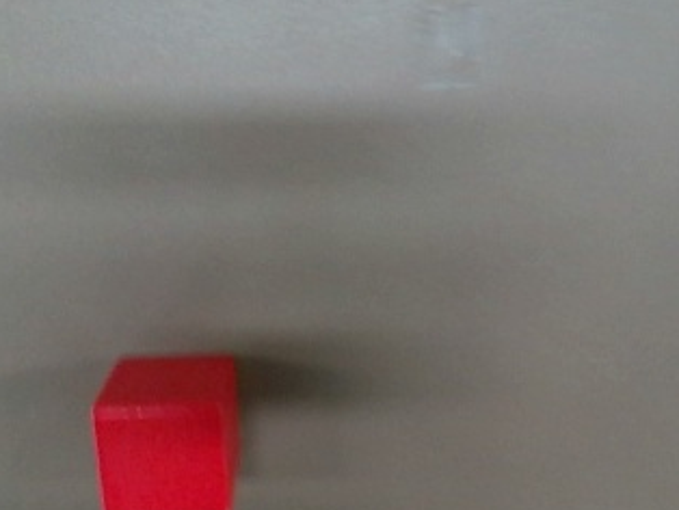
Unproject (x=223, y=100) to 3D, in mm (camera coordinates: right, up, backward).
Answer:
(-45, 60, -325)

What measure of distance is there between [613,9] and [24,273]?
0.836ft

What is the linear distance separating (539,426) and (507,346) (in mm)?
42

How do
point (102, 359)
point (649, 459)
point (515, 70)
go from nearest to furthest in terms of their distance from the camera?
point (515, 70), point (102, 359), point (649, 459)

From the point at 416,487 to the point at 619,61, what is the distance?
7.85 inches

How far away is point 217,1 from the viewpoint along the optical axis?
31.5 centimetres

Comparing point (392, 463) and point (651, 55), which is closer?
point (651, 55)

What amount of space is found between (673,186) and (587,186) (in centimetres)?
3.5

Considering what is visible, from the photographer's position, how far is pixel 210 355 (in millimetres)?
354

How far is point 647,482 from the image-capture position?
0.381 metres

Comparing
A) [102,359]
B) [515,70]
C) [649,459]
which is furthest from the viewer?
[649,459]

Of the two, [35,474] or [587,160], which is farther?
[35,474]

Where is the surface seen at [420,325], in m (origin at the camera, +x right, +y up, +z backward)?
(0.034, -0.030, -0.355)

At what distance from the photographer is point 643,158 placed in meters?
0.340

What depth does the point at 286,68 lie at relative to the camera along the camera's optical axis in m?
0.323

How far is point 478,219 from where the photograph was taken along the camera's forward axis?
0.343 m

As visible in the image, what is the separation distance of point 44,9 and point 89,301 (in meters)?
0.116

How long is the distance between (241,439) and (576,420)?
0.148 meters

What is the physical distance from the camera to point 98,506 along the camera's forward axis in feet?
1.216

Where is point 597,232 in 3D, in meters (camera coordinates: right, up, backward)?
(0.106, 0.009, -0.347)

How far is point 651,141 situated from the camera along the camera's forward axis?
338 mm

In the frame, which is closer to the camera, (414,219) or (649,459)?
(414,219)

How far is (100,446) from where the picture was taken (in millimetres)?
304
